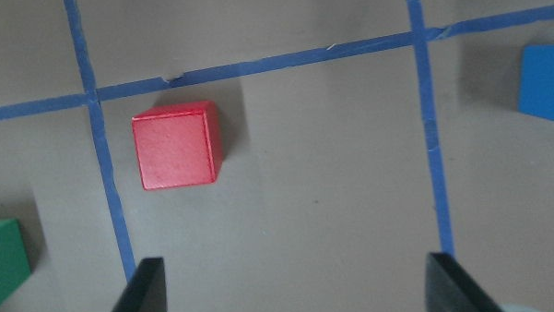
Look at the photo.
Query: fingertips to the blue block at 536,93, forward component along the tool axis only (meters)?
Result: 0.137 m
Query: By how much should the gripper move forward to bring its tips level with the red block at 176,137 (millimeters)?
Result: 114 mm
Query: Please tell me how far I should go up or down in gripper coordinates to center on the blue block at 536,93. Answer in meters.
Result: Up 0.054 m
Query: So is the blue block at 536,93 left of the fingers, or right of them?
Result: Right
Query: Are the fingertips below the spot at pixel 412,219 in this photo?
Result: Yes
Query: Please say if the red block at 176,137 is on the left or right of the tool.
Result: Left
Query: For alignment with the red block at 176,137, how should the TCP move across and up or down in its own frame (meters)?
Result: Left 0.065 m, then up 0.028 m
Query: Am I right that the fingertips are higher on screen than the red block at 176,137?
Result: No
